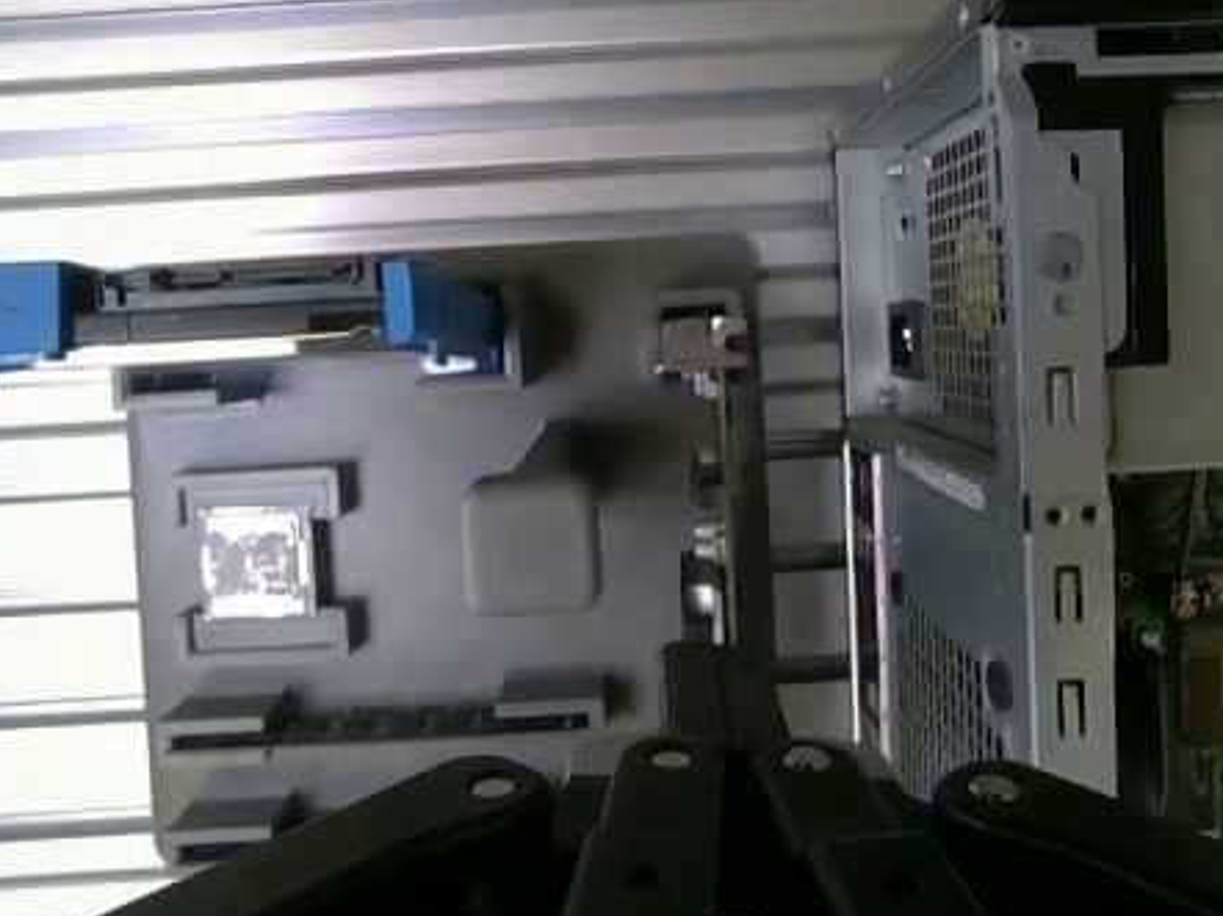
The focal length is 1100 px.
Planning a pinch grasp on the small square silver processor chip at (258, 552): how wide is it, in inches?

Best guess: 1.5 inches.

